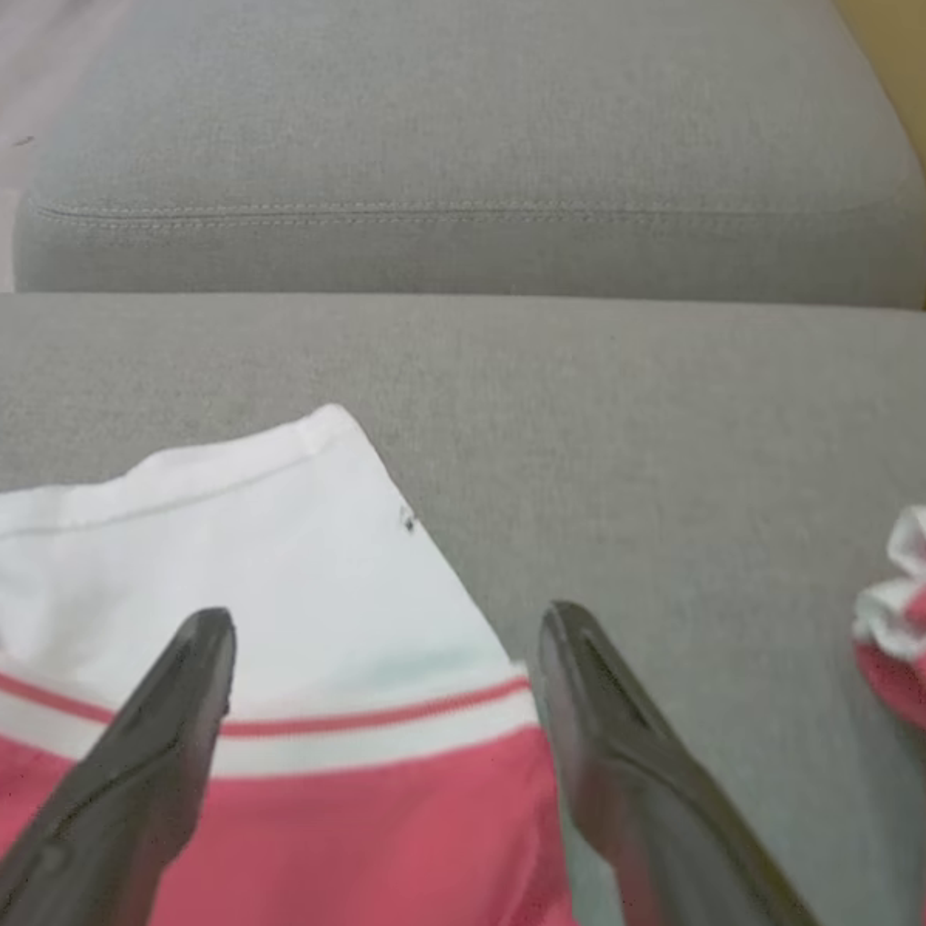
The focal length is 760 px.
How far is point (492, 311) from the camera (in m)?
0.308
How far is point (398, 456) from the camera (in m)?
0.246
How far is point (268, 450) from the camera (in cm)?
24.5
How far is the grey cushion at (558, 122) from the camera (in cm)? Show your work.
True span ≈ 50.2 cm
Edge pixels: (64, 114), (900, 129)
Span in the image = √((900 - 64)² + (129 - 114)²) = 836 px
Depth = focal length × true span / span in the image = 760 × 50.2 / 836 = 45.6 cm
